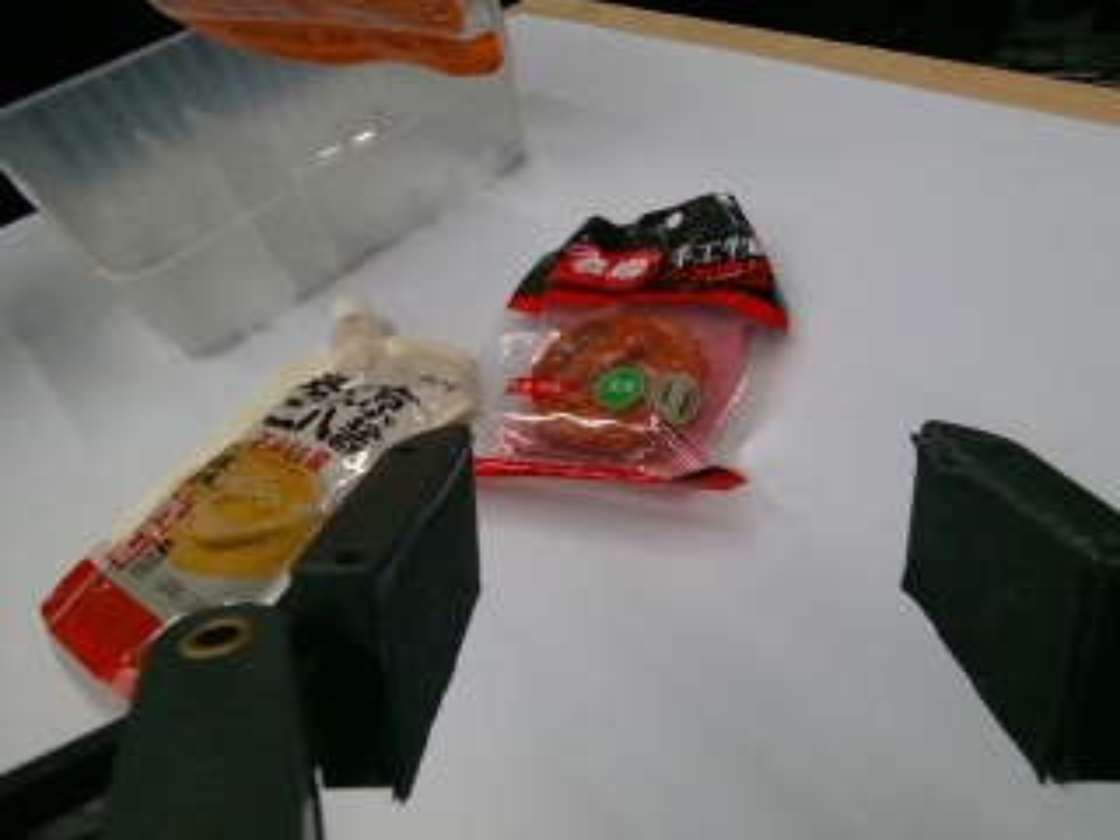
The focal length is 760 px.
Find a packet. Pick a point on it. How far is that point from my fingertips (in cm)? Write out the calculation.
Where the fingertips would meet: at (689, 464), depth ≈ 11.2 cm
Packet: at (204, 551), depth ≈ 24.7 cm
Ahead = object depth - fingertip depth = 24.7 - 11.2 = 13.5 cm
Right of the fingertips ≈ -14.7 cm
Down from the fingertips ≈ 3.6 cm
Straight-line distance = √(ahead² + right² + down²) = √(13.5² + (-14.7)² + 3.6²) = 20.3 cm
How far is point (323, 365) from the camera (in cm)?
31.3
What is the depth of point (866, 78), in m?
0.420
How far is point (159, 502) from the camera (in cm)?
27.6
